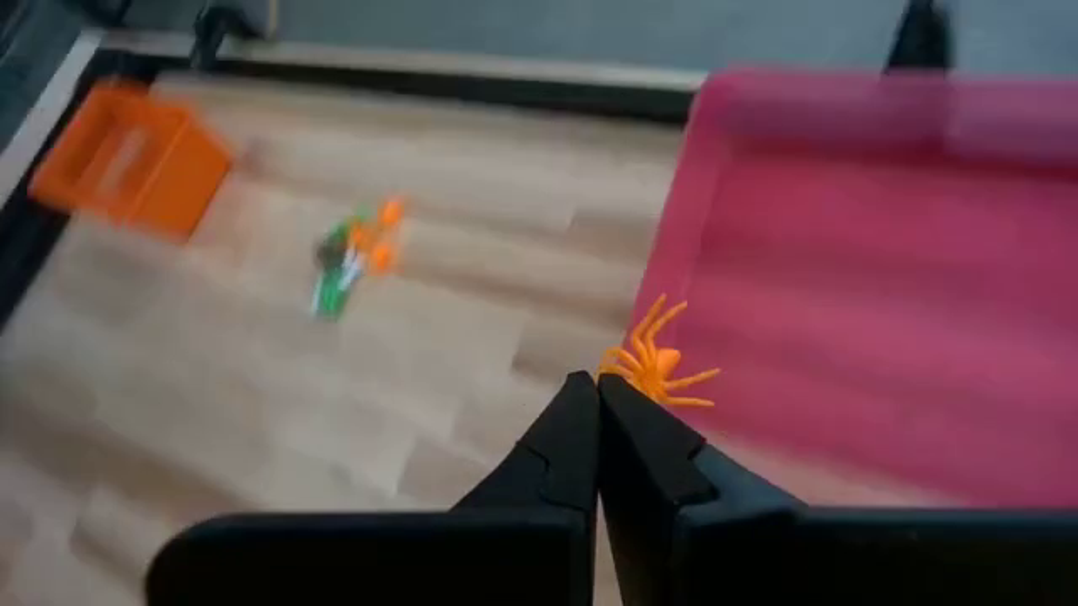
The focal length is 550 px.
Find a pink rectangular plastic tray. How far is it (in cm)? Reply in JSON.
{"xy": [866, 251], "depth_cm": 29.1}
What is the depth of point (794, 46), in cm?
36.5
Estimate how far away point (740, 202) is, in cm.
32.3
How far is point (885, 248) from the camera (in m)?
0.288
